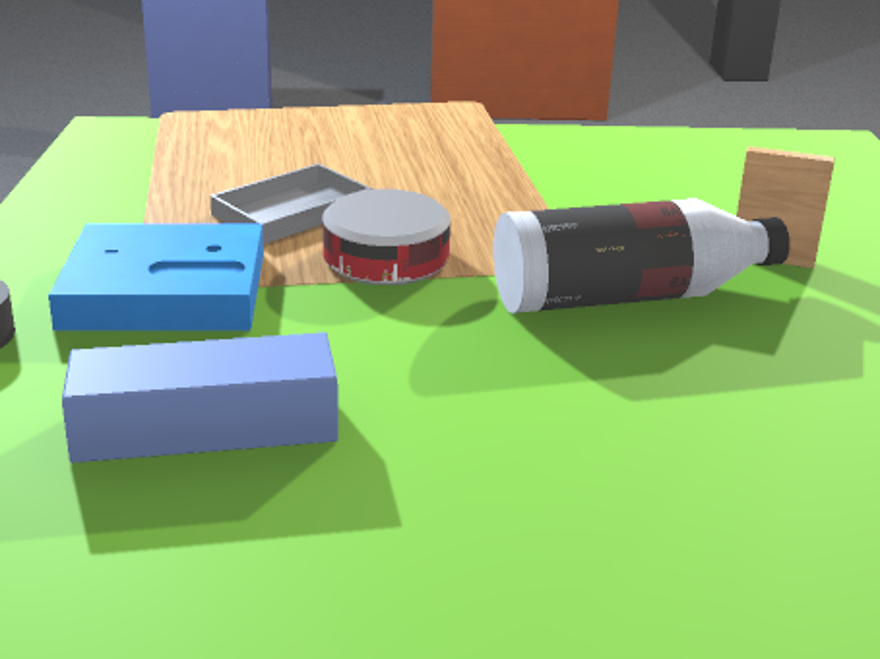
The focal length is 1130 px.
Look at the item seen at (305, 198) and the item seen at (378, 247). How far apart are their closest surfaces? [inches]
Roughly 1.1 inches

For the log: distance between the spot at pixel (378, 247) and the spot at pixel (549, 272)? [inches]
Roughly 4.4 inches

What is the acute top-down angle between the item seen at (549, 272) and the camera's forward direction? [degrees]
Roughly 75°

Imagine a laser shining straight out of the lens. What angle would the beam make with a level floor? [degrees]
Roughly 30°

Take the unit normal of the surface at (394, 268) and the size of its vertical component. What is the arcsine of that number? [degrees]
Roughly 0°

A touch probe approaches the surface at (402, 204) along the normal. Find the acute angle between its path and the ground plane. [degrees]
Roughly 90°

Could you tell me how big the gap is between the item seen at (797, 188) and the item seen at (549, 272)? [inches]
Roughly 0.8 inches

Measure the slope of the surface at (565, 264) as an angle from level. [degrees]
Roughly 69°

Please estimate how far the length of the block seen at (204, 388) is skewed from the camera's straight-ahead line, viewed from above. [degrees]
Roughly 77°

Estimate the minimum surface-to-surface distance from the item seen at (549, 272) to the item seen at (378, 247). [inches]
Roughly 1.3 inches

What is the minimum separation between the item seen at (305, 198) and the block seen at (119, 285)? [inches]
Roughly 0.7 inches

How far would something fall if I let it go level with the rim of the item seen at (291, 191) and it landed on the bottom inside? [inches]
Roughly 0.5 inches

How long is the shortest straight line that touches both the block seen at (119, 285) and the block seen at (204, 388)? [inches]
Roughly 2.8 inches

